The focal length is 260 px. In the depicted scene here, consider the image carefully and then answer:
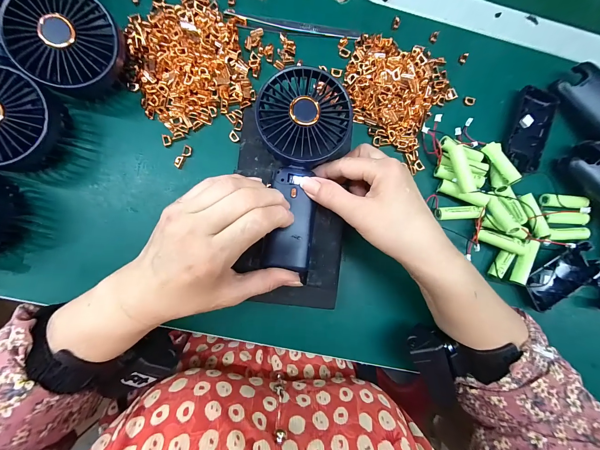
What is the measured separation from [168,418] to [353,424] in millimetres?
144

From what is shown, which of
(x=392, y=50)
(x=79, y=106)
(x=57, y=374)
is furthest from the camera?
(x=392, y=50)

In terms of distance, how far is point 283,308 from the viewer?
27.6 cm

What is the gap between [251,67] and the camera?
0.918 ft

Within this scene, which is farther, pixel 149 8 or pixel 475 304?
pixel 149 8

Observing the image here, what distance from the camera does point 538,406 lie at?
21.1cm

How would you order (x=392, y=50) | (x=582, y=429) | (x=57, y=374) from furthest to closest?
(x=392, y=50)
(x=582, y=429)
(x=57, y=374)

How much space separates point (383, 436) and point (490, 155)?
0.297 m

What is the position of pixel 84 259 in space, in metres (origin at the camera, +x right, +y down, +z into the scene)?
(-0.223, 0.036, 0.270)

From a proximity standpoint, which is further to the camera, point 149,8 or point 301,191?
point 149,8

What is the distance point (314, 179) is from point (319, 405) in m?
0.199

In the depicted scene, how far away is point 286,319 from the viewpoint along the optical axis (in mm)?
276

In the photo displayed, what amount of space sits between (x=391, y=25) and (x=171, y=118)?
0.891 ft

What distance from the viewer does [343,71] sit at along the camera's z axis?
290mm

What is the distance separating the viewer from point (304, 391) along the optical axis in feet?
0.798

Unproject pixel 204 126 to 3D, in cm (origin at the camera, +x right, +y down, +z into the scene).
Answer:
(-10.1, -10.5, 27.5)

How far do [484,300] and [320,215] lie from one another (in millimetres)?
153

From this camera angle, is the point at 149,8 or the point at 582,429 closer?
the point at 582,429

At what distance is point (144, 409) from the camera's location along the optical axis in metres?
0.204

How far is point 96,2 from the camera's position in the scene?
226mm

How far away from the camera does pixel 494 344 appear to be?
0.217 meters

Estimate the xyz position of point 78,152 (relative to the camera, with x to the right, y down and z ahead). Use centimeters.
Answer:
(-22.3, -7.2, 26.1)

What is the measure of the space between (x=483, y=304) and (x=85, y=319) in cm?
30.5
